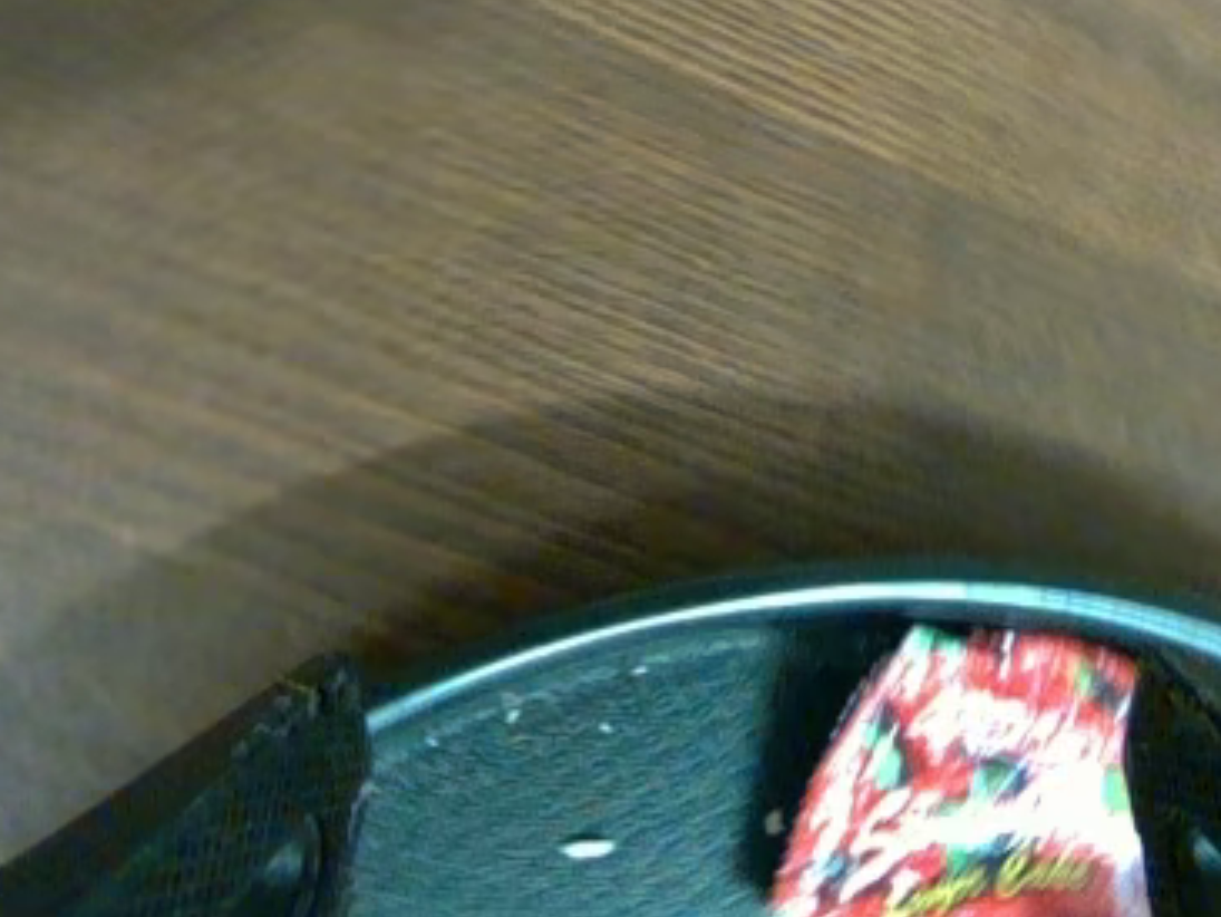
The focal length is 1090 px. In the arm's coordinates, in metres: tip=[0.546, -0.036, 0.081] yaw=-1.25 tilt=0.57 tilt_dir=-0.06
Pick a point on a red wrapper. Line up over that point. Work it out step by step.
Red wrapper: pixel (965, 818)
Where the gripper would land: (624, 564)
Gap right in the picture ≈ 0.055 m
Gap up in the picture ≈ -0.041 m
Picture right, in the arm's axes = (cos(yaw), sin(yaw)) = (cos(-1.25), sin(-1.25)) = (0.315, -0.949)
Picture up, in the arm's axes = (-sin(yaw), cos(yaw)) = (0.949, 0.315)
Move = gap right × picture right + gap up × picture up = 0.055 × (0.315, -0.949) + (-0.041) × (0.949, 0.315) = (-0.022, -0.065) m
New position = tip + move = (0.546, -0.036) + (-0.022, -0.065) = (0.524, -0.101) m
Length of the move = √((-0.022)² + (-0.065)²) = 0.069 m
Lined up before the move (within 0.02 m)? 0.069 ≥ 0.02, so no
